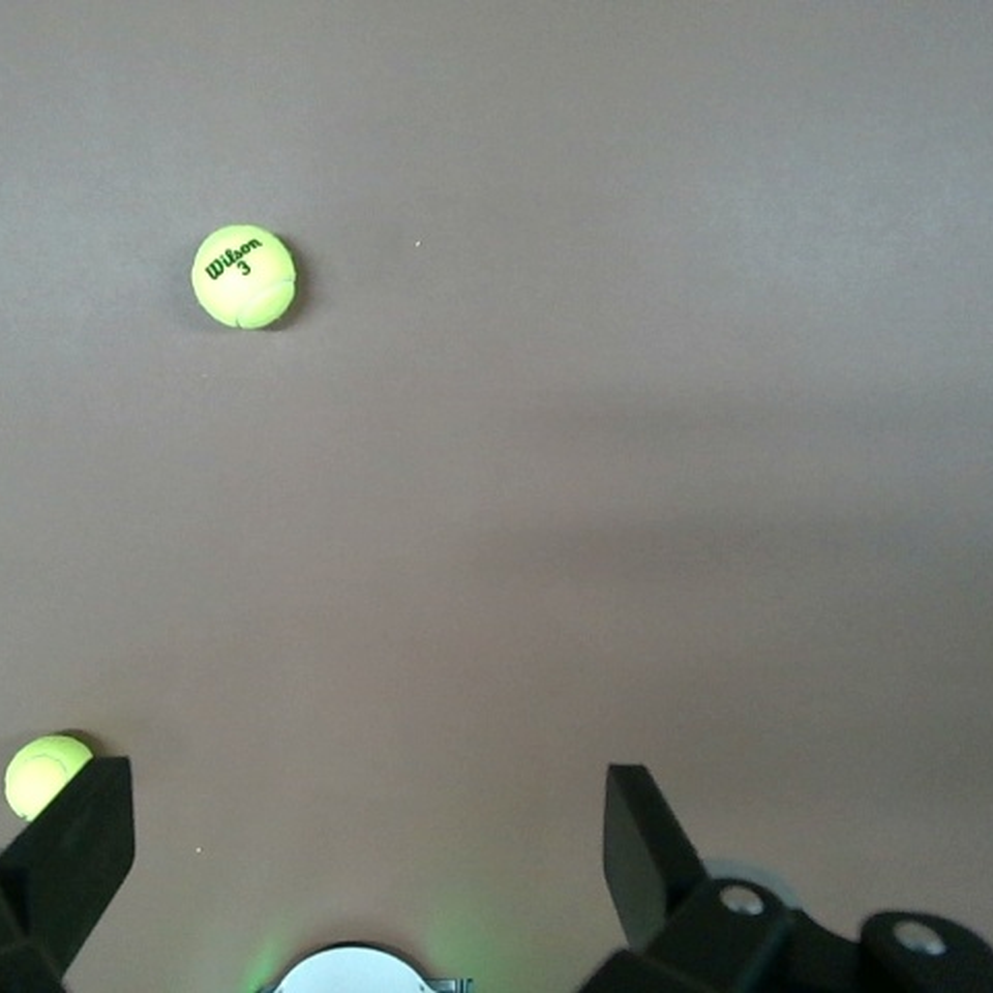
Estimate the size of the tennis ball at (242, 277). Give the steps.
Actual size ≈ 6.8 cm
Edges: (191, 277), (294, 277)
Size in the image = 294 − 191 = 103 px
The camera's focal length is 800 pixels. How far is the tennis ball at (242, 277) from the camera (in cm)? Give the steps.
Depth = focal length × actual size / size in the image = 800 × 6.8 / 103 = 52.8 cm
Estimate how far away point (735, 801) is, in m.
0.684
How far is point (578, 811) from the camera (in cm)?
68.3
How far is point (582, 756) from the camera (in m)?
0.671
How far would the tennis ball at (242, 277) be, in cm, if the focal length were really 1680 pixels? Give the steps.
Depth = focal length × actual size / size in the image = 1680 × 6.8 / 103 = 110.9 cm
